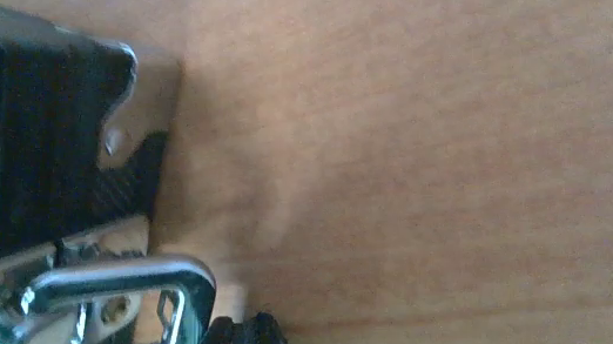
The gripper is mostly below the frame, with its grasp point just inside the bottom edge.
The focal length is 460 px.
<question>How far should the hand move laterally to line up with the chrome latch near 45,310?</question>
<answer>1.2 in to the left, roughly.</answer>
